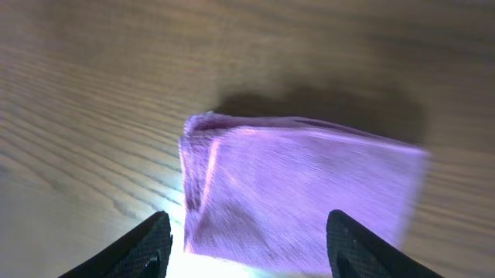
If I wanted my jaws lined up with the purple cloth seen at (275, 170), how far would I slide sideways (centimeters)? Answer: right 1.9 cm
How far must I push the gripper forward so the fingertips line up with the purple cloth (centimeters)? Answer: about 6.5 cm
